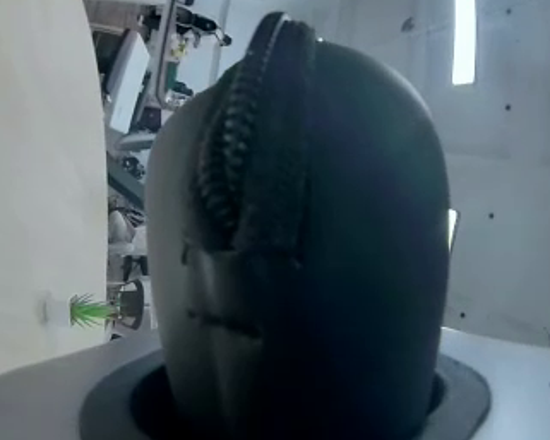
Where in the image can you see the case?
[309, 257]

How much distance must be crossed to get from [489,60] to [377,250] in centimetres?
325.5

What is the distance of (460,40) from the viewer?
4.788 feet

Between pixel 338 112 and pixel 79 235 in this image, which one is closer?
pixel 338 112

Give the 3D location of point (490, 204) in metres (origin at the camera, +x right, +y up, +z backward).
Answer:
(2.128, 0.100, -2.113)

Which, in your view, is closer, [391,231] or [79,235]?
[391,231]

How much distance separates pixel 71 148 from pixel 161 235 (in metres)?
0.560

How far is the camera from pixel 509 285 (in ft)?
6.394

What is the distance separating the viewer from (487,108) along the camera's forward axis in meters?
2.018

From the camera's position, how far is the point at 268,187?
6.3 centimetres

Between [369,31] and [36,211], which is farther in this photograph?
[369,31]

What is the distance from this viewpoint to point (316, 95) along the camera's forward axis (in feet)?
0.203

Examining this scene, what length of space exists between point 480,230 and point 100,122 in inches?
120.03

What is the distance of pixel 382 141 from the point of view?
61 mm

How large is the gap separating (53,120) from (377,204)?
533 millimetres

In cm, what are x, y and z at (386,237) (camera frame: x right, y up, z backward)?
(2.8, -0.5, -6.3)

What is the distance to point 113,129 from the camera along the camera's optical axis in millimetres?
952

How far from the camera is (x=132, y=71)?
37.37 inches
